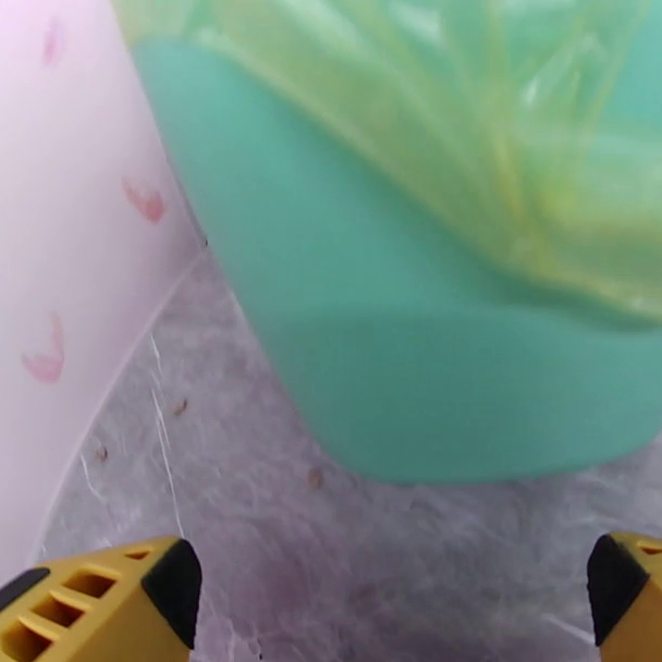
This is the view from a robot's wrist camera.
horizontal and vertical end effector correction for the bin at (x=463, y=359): 15 mm to the right, 26 mm up
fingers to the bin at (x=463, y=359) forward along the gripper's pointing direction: 44 mm
